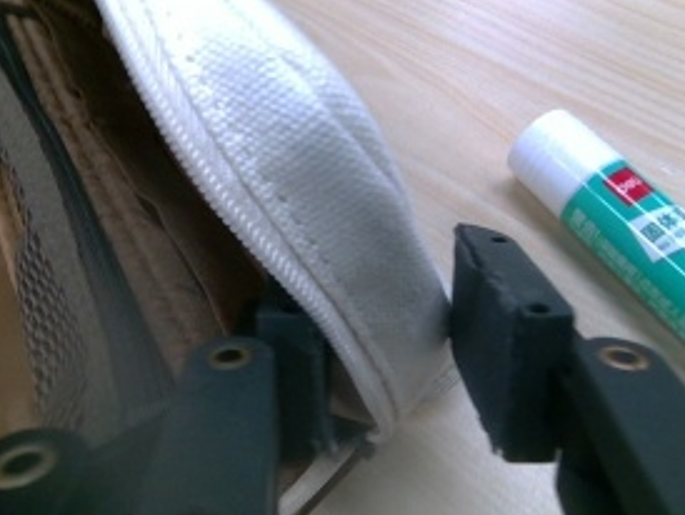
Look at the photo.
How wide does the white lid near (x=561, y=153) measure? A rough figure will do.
1 inch
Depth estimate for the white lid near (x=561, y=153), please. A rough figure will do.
6 inches
